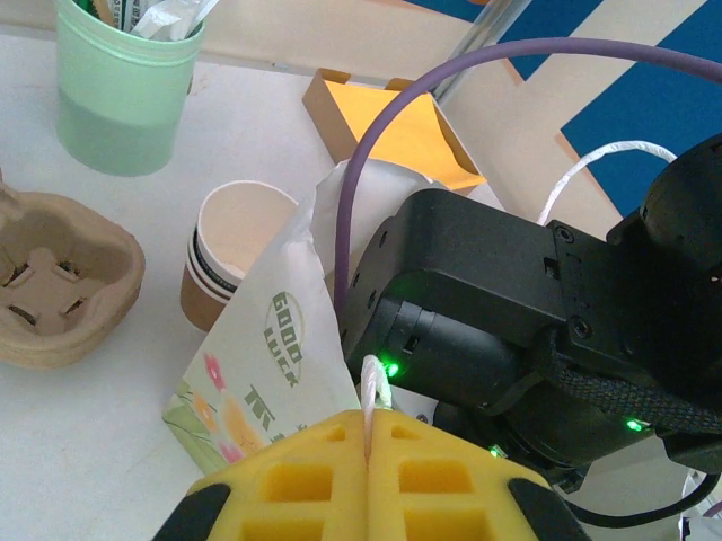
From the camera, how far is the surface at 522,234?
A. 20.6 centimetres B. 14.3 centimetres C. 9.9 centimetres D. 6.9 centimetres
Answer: B
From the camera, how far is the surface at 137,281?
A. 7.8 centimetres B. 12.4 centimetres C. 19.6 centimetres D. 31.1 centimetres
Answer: D
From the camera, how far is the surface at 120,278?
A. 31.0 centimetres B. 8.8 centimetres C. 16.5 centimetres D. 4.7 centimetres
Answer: A
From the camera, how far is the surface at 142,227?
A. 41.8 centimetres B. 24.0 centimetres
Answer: A
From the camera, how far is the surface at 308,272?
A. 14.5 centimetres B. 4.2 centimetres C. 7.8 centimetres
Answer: A
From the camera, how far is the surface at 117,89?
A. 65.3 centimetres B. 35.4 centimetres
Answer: B
